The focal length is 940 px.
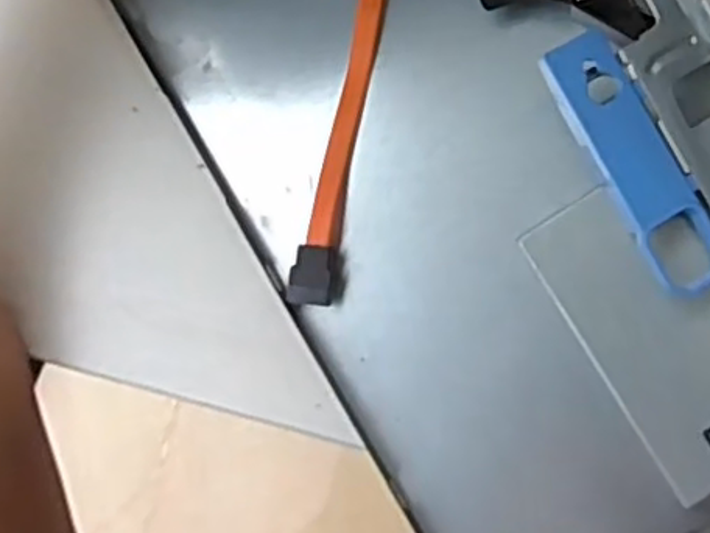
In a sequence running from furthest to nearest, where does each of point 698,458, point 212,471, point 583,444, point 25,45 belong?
point 212,471 > point 25,45 > point 583,444 > point 698,458

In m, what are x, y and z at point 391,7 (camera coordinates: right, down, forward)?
(0.012, -0.088, 0.312)

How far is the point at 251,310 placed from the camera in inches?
12.41

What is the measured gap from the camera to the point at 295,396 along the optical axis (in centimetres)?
31.3

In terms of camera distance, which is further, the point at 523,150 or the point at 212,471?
the point at 212,471

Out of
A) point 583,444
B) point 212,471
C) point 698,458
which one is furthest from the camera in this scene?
point 212,471

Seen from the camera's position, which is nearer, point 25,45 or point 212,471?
point 25,45

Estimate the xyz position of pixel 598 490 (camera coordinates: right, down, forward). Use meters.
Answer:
(0.077, 0.069, 0.302)

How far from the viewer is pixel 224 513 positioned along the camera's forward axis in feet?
3.67

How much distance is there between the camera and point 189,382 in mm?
325

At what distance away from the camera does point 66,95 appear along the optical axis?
337 millimetres

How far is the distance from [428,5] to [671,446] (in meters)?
0.16

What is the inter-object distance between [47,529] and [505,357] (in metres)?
0.16

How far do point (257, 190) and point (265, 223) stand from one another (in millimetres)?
11

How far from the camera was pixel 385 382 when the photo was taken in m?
0.31

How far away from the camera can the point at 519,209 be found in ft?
1.01

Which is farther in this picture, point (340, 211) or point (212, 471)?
point (212, 471)

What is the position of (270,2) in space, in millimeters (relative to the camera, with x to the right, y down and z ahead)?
(-29, -92, 326)

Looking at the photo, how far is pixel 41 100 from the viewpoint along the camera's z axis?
33.9 cm

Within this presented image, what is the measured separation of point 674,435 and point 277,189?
0.15 metres

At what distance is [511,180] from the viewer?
1.008 feet

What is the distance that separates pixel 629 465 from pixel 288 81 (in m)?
0.17

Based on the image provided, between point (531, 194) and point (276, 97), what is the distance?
9.3cm
